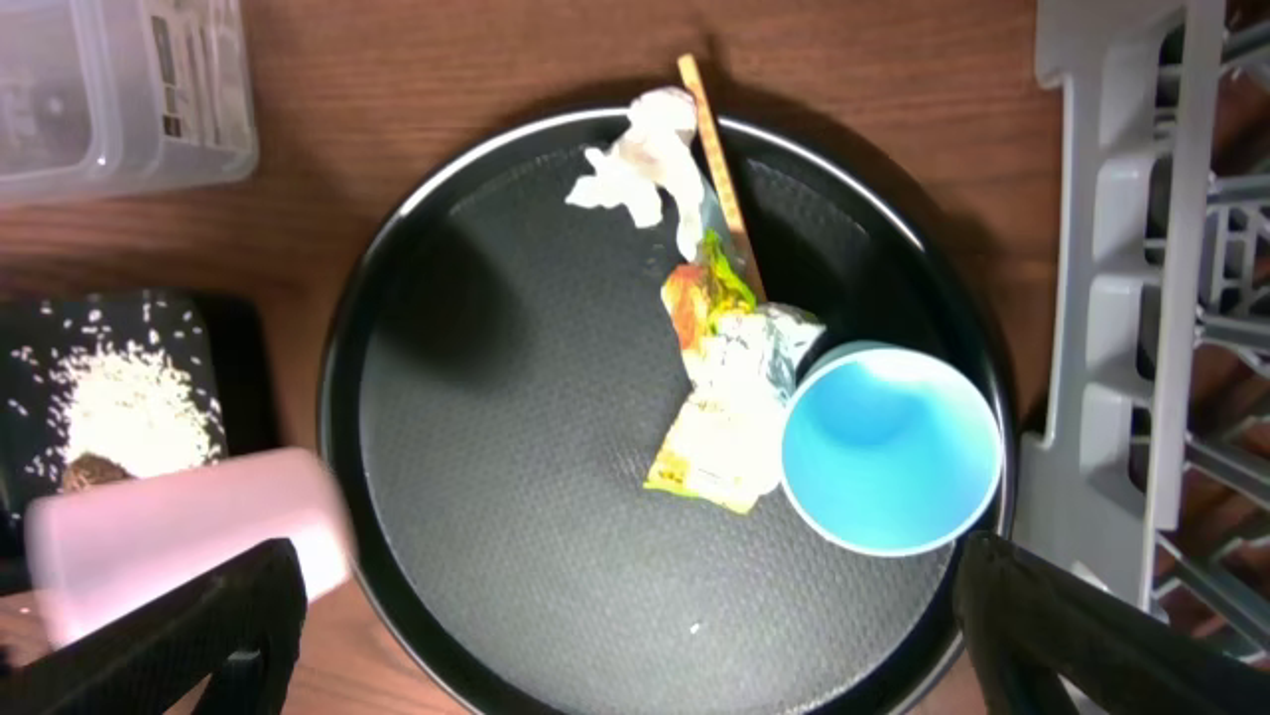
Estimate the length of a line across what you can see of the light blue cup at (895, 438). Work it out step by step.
Actual size ≈ 7.6 cm
Edge pixels: (869, 552), (916, 351)
Apparent size = √((916 − 869)² + (552 − 351)²) = 206 px
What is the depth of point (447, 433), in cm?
36.8
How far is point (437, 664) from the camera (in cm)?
38.1
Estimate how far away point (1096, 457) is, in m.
0.237
